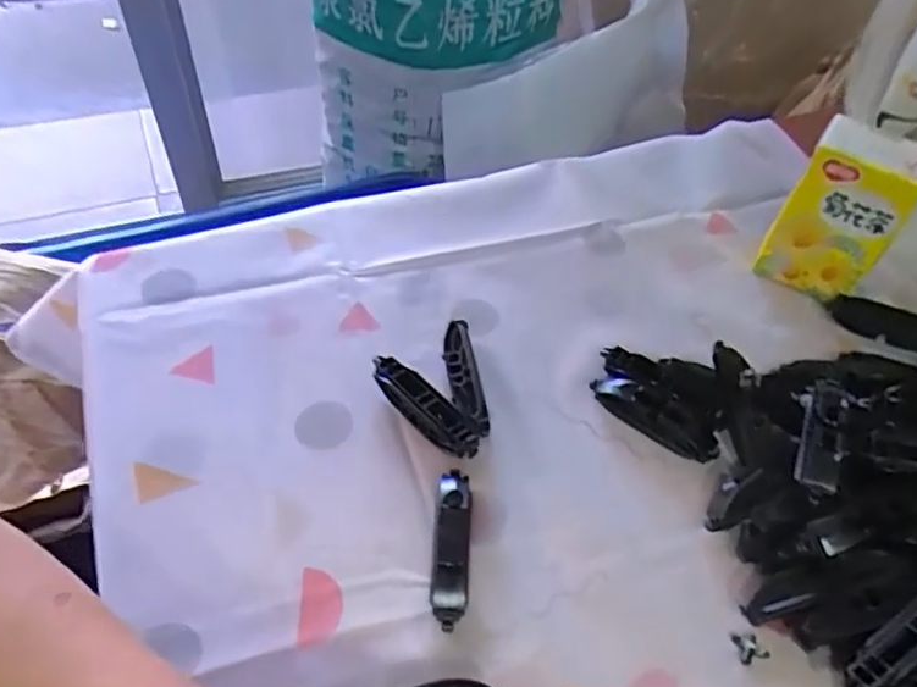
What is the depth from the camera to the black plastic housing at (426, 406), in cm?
41.1
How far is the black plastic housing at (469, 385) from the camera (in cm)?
42.6
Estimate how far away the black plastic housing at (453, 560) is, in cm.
36.1
